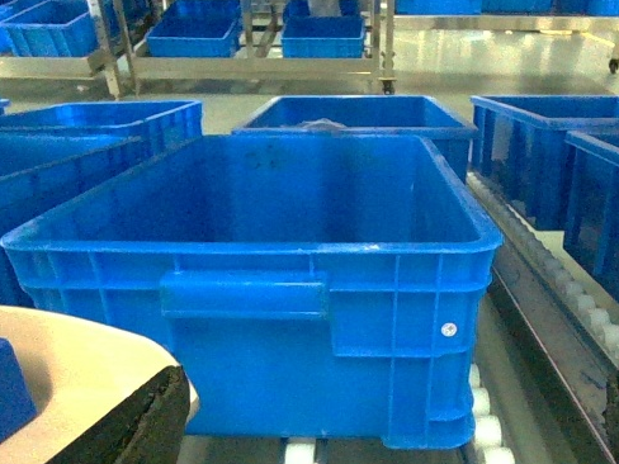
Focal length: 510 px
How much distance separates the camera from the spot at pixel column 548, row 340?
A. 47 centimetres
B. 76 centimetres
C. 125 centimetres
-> A
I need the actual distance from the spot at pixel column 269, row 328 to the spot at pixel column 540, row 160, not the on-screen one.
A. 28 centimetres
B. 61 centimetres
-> B
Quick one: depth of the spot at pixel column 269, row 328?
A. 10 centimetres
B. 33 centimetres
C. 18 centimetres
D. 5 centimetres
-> B
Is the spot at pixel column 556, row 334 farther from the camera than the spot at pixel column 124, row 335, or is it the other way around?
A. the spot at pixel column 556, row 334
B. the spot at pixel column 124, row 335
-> A
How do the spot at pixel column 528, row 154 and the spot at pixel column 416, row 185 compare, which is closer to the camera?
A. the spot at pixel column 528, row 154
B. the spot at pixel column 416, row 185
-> B
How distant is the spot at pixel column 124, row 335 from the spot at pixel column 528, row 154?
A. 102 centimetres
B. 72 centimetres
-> B
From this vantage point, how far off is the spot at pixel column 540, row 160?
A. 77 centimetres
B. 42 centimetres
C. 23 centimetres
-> A
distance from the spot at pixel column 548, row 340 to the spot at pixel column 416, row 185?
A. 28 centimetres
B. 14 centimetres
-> A
